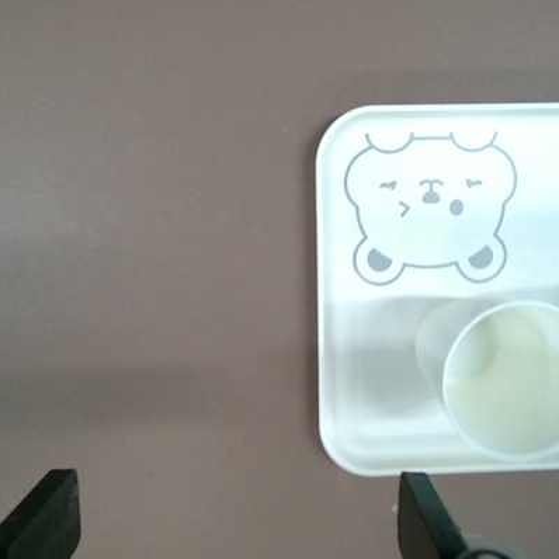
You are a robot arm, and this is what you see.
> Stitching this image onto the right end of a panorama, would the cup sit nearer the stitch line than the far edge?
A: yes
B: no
B
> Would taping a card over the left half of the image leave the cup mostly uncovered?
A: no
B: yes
B
